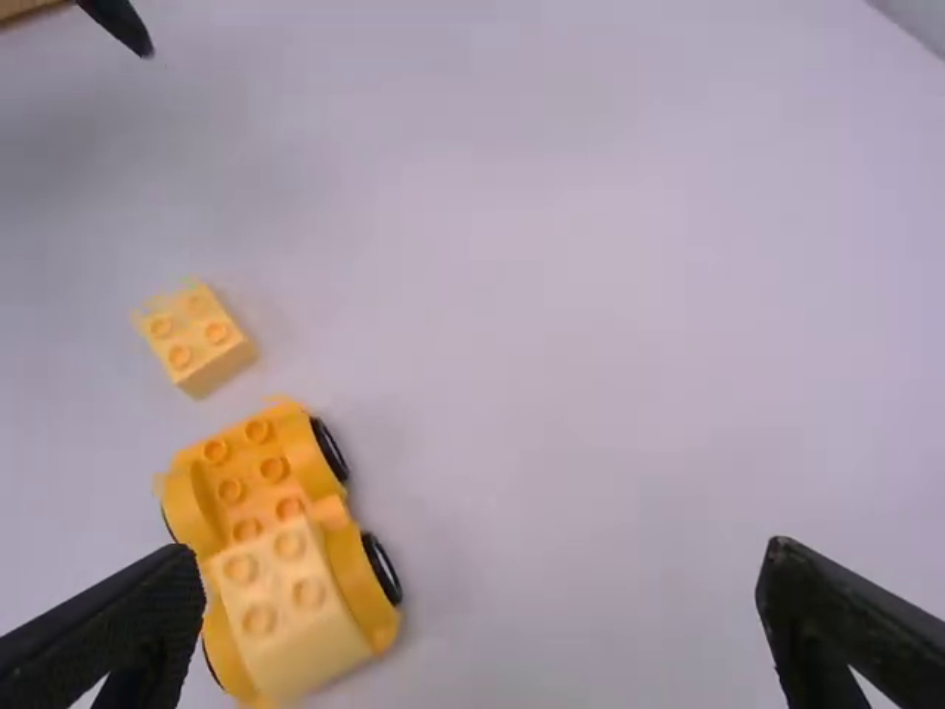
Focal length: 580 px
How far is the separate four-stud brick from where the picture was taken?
approximately 23.0 centimetres
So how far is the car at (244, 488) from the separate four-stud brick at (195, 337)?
approximately 6.7 centimetres
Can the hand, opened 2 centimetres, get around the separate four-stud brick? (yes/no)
no
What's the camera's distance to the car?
approximately 20.3 centimetres
